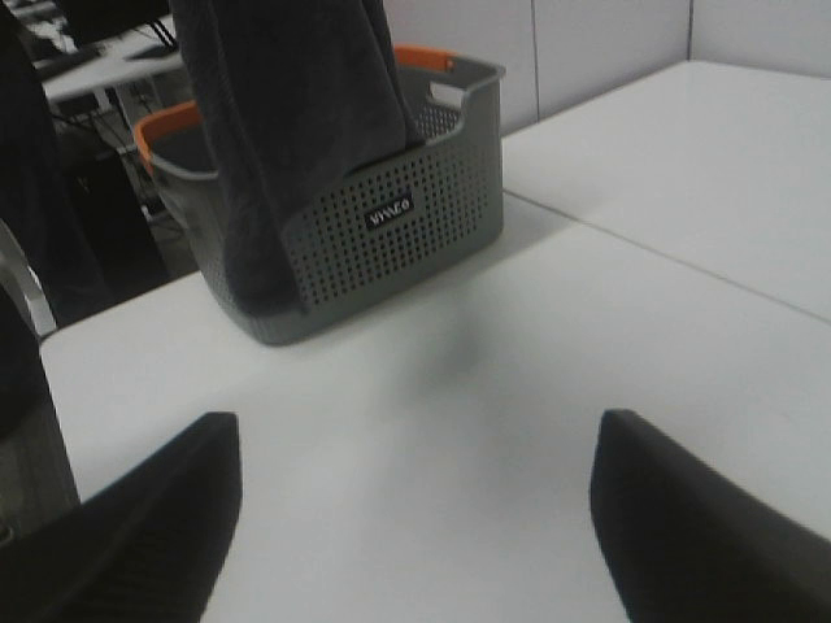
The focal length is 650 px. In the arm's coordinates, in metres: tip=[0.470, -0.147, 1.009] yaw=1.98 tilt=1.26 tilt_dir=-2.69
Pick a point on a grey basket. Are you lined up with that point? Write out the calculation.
Grey basket: at (403, 219)
Going straight down, the gripper lands: below the image
Gap right in the image: about -0.025 m
Gap up in the image: about 0.395 m
Image right, in the arm's axes = (cos(yaw), sin(yaw)) = (cos(1.98), sin(1.98)) = (-0.398, 0.917)
Image up, in the arm's axes = (-sin(yaw), cos(yaw)) = (-0.917, -0.398)
Move = gap right * image right + gap up * image up = -0.025 * (-0.398, 0.917) + 0.395 * (-0.917, -0.398) = (-0.352, -0.180) m
New position = tip + move = (0.470, -0.147) + (-0.352, -0.180) = (0.118, -0.327) m
Distance to move = sqrt((-0.352)^2 + (-0.180)^2) = 0.395 m
Lined up (within 0.02 m)? 0.395 >= 0.02, so no
